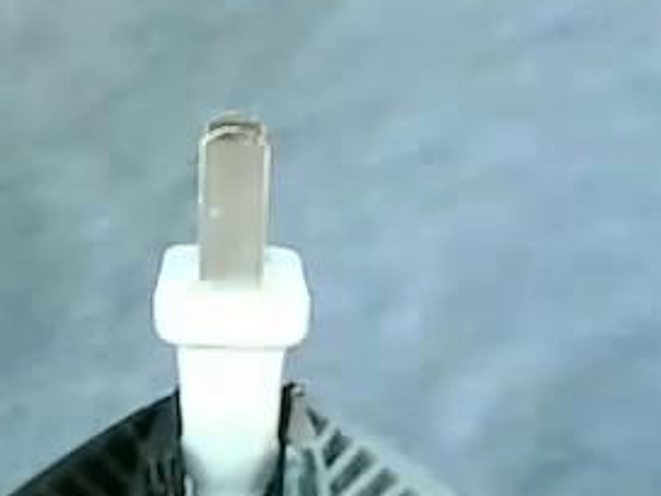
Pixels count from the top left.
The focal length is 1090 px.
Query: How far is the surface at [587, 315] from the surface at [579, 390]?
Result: 1.2 cm
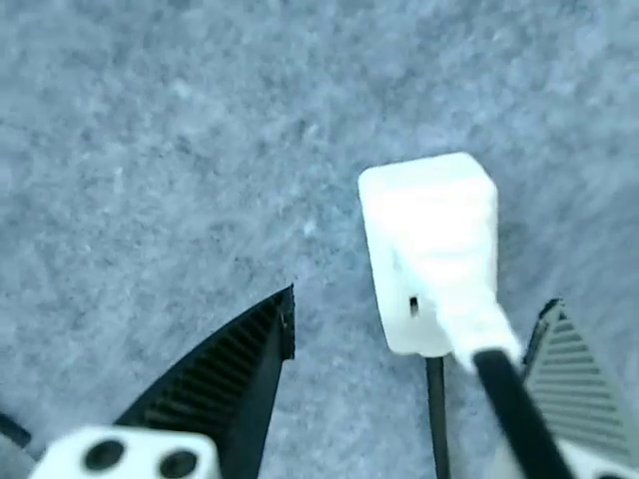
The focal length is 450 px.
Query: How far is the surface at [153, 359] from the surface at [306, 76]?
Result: 9.9 cm
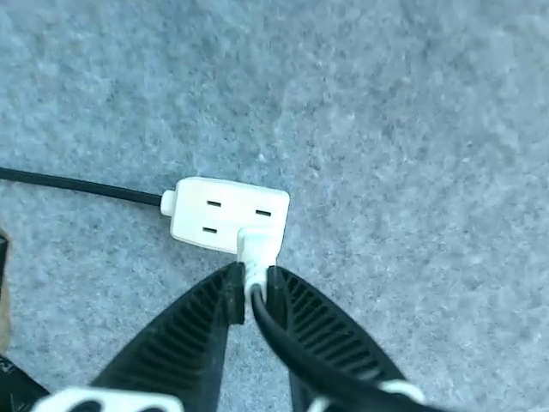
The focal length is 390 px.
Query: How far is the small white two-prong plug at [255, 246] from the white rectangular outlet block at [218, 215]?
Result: 3.4 cm
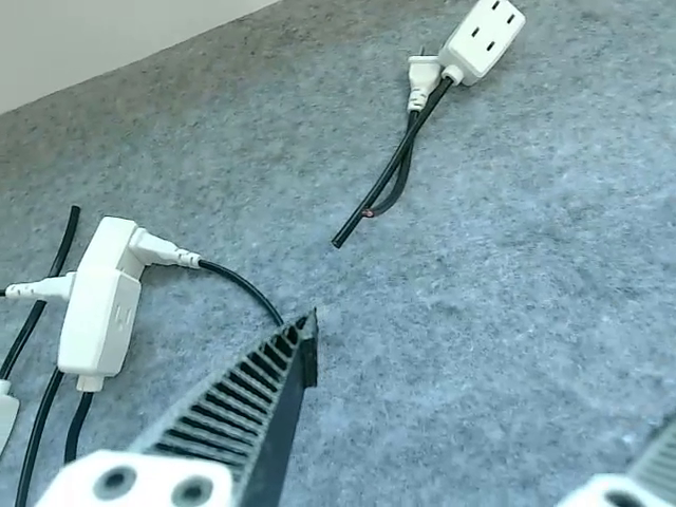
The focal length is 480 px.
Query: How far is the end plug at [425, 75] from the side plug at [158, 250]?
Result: 18.4 cm
